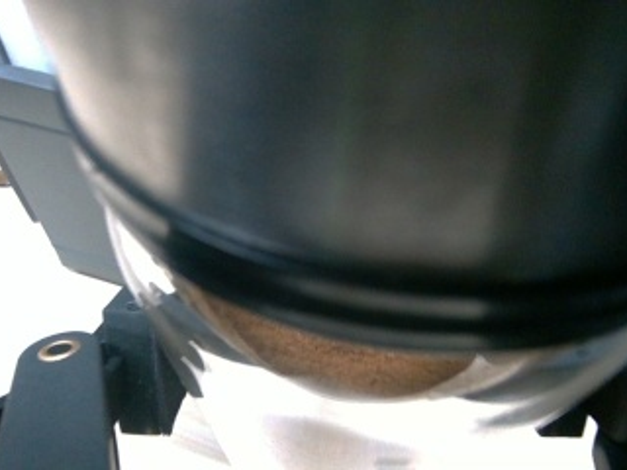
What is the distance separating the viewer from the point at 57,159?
0.602 ft

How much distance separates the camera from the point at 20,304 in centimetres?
27.5

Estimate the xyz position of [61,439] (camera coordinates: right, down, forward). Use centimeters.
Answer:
(-3.0, 2.5, 5.0)

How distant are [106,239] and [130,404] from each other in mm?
172

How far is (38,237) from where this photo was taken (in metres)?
0.32

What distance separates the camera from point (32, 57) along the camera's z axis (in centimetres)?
17.6

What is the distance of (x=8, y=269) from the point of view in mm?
293

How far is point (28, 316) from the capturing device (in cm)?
27.0

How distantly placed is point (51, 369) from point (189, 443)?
19.6 cm

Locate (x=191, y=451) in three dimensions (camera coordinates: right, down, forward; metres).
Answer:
(-0.067, 0.117, 0.228)

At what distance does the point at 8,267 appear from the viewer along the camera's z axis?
0.29m

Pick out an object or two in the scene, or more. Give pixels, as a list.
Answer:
- glass jar [353, 324]

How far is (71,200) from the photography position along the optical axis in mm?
203
